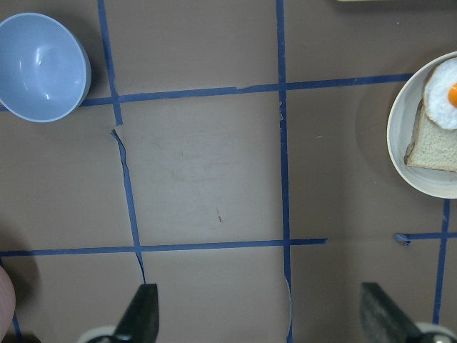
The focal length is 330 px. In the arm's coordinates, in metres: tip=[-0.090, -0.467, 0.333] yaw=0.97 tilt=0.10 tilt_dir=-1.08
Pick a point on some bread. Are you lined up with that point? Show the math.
Bread: at (432, 148)
Where the gripper would land: (250, 165)
Offset right in the picture ≈ 0.249 m
Offset up in the picture ≈ 0.023 m
Picture right, in the arm's axes = (cos(yaw), sin(yaw)) = (cos(0.97), sin(0.97)) = (0.565, 0.825)
Picture up, in the arm's axes = (-sin(yaw), cos(yaw)) = (-0.825, 0.565)
Move = offset right * picture right + offset up * picture up = 0.249 * (0.565, 0.825) + 0.023 * (-0.825, 0.565) = (0.122, 0.218) m
New position = tip + move = (-0.090, -0.467) + (0.122, 0.218) = (0.032, -0.249) m
Length of the move = sqrt(0.122^2 + 0.218^2) = 0.250 m
Lined up (within 0.02 m)? 0.250 >= 0.02, so no
